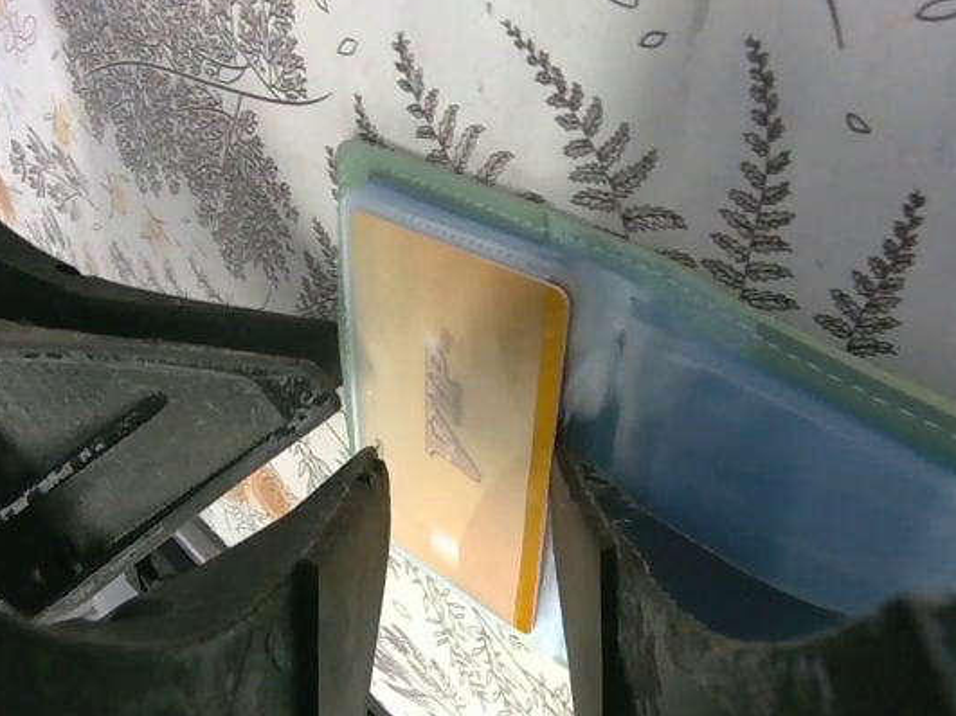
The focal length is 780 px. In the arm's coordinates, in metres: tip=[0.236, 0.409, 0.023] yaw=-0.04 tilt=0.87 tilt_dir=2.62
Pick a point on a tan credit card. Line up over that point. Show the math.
Tan credit card: at (458, 319)
Going straight down, the gripper lands at: (499, 447)
Error right in the picture ≈ -0.011 m
Error up in the picture ≈ 0.025 m
Picture right, in the arm's axes = (cos(yaw), sin(yaw)) = (cos(-0.04), sin(-0.04)) = (0.999, -0.040)
Picture up, in the arm's axes = (-sin(yaw), cos(yaw)) = (0.040, 0.999)
Move = error right × picture right + error up × picture up = -0.011 × (0.999, -0.040) + 0.025 × (0.040, 0.999) = (-0.010, 0.025) m
Goal = tip + move = (0.236, 0.409) + (-0.010, 0.025) = (0.226, 0.434) m
Length of the move = √((-0.010)² + 0.025²) = 0.027 m
Lined up before the move (within 0.02 m)? 0.027 ≥ 0.02, so no
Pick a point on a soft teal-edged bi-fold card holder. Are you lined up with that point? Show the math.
Soft teal-edged bi-fold card holder: at (856, 490)
Going straight down, the gripper lands at: (499, 447)
Error right in the picture ≈ 0.064 m
Error up in the picture ≈ 0.024 m (measured parallel to the ground, though from here the point appears below the landing spot)
Picture right, in the arm's axes = (cos(yaw), sin(yaw)) = (cos(-0.04), sin(-0.04)) = (0.999, -0.040)
Picture up, in the arm's axes = (-sin(yaw), cos(yaw)) = (0.040, 0.999)
Move = error right × picture right + error up × picture up = 0.064 × (0.999, -0.040) + 0.024 × (0.040, 0.999) = (0.065, 0.021) m
Goal = tip + move = (0.236, 0.409) + (0.065, 0.021) = (0.301, 0.430) m
Length of the move = √(0.065² + 0.021²) = 0.068 m
Lined up (within 0.02 m)? 0.068 ≥ 0.02, so no
